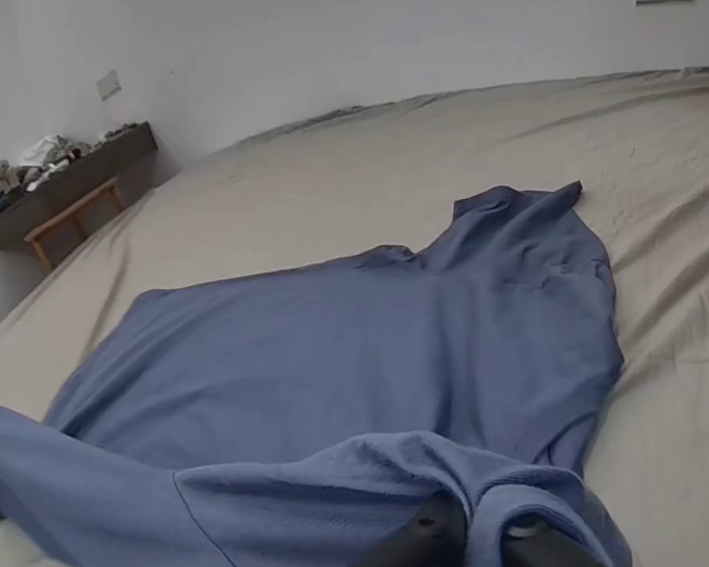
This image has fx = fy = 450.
What's the depth to point (658, 433)? Answer in a sentence.
=> The camera is 0.211 metres from point (658, 433).
What's the depth to point (315, 20)? Answer in a sentence.
=> The camera is 1.322 metres from point (315, 20).
What's the depth to point (478, 414)? Answer in a sentence.
=> The camera is 0.278 metres from point (478, 414).
